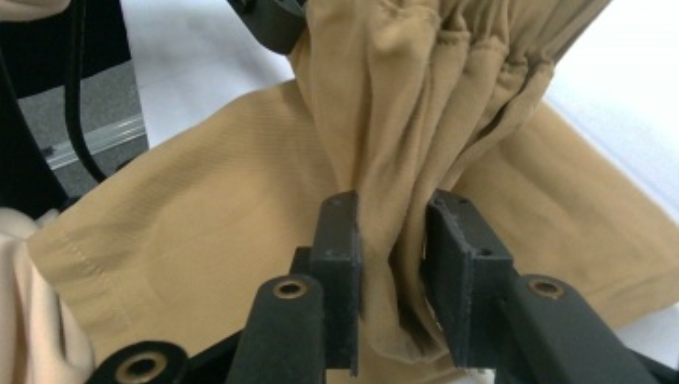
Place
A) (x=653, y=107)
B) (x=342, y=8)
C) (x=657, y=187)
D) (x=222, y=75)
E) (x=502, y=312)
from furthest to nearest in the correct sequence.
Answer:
1. (x=222, y=75)
2. (x=653, y=107)
3. (x=657, y=187)
4. (x=342, y=8)
5. (x=502, y=312)

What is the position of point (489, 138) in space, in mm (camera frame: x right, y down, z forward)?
(38, -13, 101)

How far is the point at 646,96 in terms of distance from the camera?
20.5 centimetres

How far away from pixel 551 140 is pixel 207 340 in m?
0.17

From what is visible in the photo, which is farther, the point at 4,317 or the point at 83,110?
the point at 83,110

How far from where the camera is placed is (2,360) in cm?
20.9

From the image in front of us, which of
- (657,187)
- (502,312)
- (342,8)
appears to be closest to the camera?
(502,312)

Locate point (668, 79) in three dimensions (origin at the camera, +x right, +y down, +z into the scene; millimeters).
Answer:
(177, -61, 210)

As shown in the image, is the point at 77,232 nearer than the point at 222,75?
Yes

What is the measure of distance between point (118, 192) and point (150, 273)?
0.04 metres

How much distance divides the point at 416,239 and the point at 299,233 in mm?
92

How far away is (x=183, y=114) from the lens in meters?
0.24

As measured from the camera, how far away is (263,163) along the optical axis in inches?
7.66

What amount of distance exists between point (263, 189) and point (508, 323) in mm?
141

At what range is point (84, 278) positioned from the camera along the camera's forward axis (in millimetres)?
182

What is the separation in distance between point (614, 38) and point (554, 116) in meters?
0.09

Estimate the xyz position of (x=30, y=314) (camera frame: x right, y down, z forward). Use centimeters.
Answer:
(-17.2, 6.9, 23.0)

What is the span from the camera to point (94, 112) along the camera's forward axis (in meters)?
1.24

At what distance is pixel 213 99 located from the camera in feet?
0.80

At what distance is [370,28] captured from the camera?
87 mm

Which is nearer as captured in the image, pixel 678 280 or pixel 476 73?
pixel 476 73

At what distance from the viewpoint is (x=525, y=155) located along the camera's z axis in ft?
0.59

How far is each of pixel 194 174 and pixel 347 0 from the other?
0.13 m
